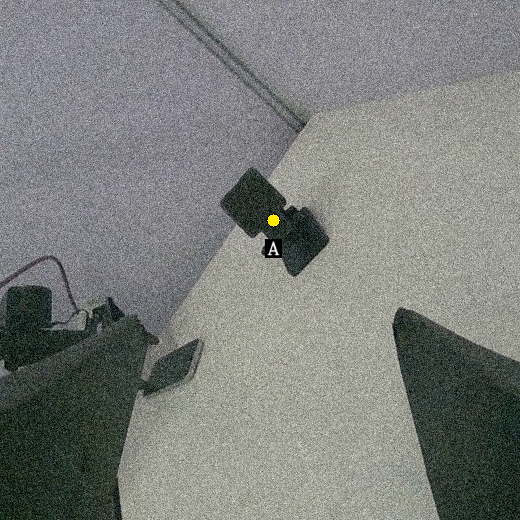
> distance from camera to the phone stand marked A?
21.6 inches
